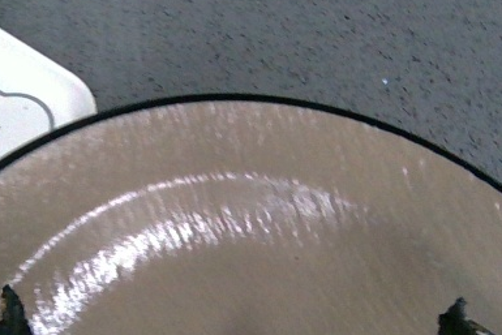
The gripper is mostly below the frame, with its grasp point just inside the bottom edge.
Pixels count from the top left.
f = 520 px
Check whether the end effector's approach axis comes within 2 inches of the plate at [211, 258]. Yes
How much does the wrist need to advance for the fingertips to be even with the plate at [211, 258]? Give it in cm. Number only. 6.3
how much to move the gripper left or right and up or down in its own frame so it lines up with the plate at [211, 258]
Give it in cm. right by 0.1 / down by 2.6
